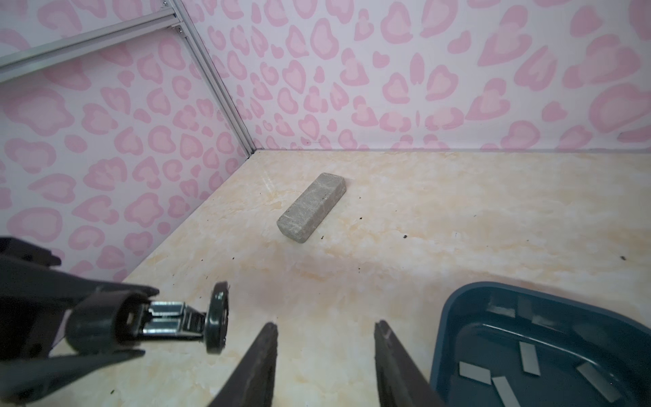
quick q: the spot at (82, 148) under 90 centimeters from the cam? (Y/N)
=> Y
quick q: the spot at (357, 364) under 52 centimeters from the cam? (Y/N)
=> Y
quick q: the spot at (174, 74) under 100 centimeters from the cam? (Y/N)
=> Y
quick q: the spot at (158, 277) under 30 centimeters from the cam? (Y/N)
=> N
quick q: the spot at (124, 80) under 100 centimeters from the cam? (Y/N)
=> Y
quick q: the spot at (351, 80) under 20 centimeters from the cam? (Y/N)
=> N
